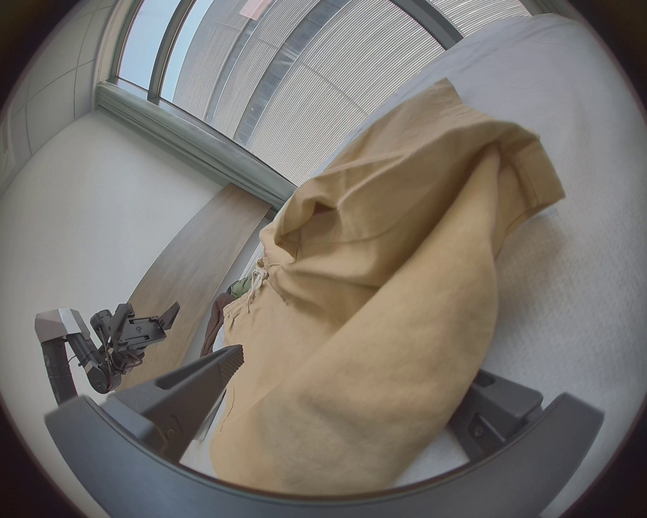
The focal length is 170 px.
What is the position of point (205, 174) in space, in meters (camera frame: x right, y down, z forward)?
(-0.961, -0.689, 1.175)

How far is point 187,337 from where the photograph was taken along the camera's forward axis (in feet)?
2.22

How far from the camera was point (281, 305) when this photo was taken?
0.20m

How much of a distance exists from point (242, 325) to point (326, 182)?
0.32 m

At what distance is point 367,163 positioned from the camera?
0.08 meters

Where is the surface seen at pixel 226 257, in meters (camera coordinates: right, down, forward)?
(-0.589, -0.010, 0.985)

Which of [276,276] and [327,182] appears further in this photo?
[276,276]

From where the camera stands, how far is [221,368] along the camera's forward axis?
65mm

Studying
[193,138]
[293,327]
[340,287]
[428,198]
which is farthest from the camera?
[193,138]

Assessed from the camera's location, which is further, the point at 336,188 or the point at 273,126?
the point at 273,126

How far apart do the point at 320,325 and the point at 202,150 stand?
1496 millimetres

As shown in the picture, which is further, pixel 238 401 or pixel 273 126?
pixel 273 126

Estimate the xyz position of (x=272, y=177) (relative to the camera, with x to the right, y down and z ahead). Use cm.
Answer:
(-35.1, -57.0, 113.4)

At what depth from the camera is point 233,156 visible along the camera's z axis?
3.409 feet

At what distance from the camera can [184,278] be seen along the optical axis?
31.24 inches

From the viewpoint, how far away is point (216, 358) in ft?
0.22

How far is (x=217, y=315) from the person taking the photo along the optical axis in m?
0.47

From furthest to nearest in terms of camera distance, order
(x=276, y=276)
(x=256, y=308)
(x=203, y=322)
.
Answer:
(x=203, y=322) → (x=256, y=308) → (x=276, y=276)

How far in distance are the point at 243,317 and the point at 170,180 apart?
4.553 ft

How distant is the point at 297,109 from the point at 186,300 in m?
1.25

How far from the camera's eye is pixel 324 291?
0.12 meters

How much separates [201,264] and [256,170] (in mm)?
735

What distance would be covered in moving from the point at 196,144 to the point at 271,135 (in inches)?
22.58
